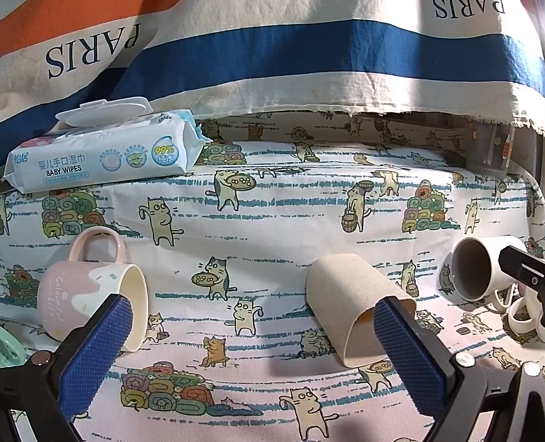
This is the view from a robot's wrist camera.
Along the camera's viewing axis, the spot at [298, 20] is 0.269 meters out.
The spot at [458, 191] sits 0.314 meters from the camera.
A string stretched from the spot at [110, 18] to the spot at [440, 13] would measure 0.424 meters.
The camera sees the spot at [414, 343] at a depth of 0.078 meters.
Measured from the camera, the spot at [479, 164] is 0.332 meters away.
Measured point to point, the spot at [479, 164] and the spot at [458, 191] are 0.078 meters apart.
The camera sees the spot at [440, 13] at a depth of 0.271 meters.
